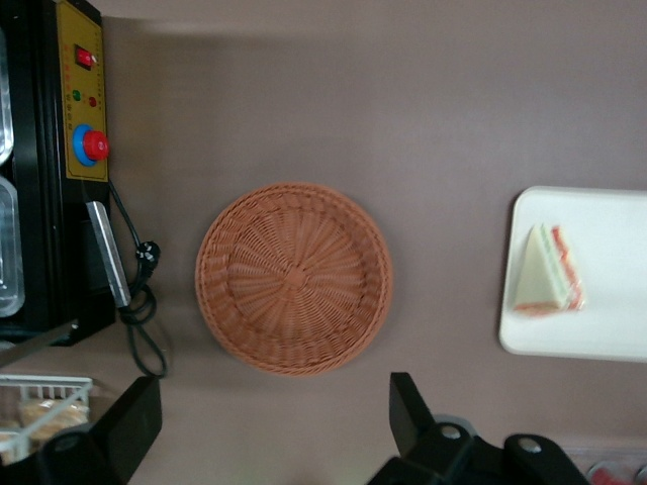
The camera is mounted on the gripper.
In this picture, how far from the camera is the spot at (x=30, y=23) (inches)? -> 18.7in
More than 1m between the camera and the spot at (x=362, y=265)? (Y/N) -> N
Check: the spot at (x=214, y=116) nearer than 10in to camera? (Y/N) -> N
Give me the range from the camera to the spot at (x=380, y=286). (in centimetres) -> 58.9cm
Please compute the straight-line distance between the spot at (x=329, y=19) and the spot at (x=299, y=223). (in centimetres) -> 31.6cm
